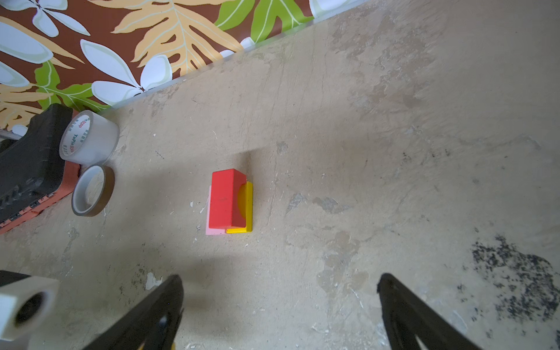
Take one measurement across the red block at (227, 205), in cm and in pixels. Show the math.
Actual size ≈ 6.1 cm
Endpoints: (227, 228), (228, 169)
Apparent size = √((228 − 227)² + (228 − 169)²) = 59 px
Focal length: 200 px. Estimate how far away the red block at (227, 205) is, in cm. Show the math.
Distance = focal length × actual size ÷ apparent size = 200 × 6.1 ÷ 59 = 20.7 cm
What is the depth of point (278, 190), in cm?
24.6
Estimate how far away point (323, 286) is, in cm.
20.0
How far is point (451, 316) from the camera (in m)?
0.161
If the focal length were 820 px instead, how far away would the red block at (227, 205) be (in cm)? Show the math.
Distance = focal length × actual size ÷ apparent size = 820 × 6.1 ÷ 59 = 84.8 cm
